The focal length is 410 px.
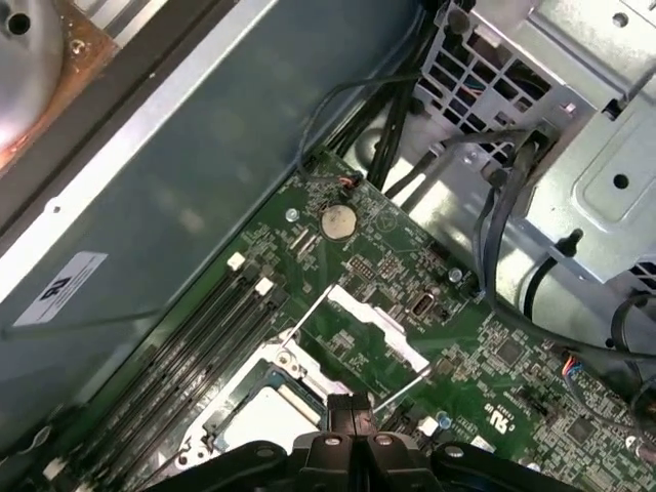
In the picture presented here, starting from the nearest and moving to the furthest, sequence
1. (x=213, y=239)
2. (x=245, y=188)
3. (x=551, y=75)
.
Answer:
(x=551, y=75) → (x=245, y=188) → (x=213, y=239)

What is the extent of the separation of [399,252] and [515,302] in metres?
0.080

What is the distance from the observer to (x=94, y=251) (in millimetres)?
124

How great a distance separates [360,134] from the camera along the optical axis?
259mm

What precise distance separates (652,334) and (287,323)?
222 mm

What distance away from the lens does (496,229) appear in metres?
0.175

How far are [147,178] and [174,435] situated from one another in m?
0.178

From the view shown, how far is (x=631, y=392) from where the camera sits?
0.763ft

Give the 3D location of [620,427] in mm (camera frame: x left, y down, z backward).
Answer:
(-165, 99, -225)

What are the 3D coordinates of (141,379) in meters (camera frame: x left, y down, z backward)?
(0.105, 0.074, -0.231)

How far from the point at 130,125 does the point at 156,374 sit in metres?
0.181

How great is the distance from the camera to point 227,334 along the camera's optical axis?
23.1 cm

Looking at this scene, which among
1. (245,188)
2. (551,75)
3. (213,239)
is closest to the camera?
(551,75)

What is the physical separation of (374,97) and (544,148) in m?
0.118

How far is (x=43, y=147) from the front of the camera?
88mm

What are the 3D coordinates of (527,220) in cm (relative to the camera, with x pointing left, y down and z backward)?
(-7.8, -1.1, -15.7)

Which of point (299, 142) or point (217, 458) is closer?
point (217, 458)

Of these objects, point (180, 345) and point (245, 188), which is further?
point (180, 345)

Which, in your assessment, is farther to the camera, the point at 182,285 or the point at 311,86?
the point at 182,285

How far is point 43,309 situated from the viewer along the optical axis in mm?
125

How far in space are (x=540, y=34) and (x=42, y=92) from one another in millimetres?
278

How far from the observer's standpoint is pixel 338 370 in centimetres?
23.1

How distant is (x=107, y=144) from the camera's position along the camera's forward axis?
0.089 meters
